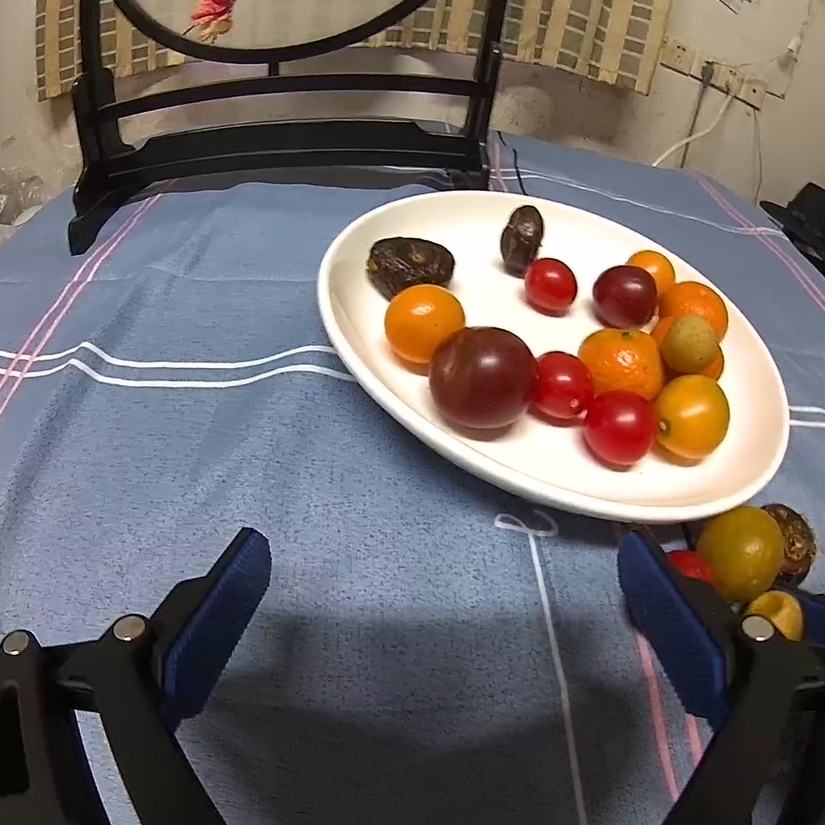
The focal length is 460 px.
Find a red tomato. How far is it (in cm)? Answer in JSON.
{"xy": [620, 419], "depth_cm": 16.7}
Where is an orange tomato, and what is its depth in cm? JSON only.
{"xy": [422, 315], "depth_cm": 18.1}
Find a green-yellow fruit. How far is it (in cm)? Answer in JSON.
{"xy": [739, 546], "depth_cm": 13.0}
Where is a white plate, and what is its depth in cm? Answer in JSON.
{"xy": [542, 462], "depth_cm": 17.6}
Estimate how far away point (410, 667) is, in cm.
12.6
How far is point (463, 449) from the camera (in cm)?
13.8
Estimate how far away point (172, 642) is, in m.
0.06
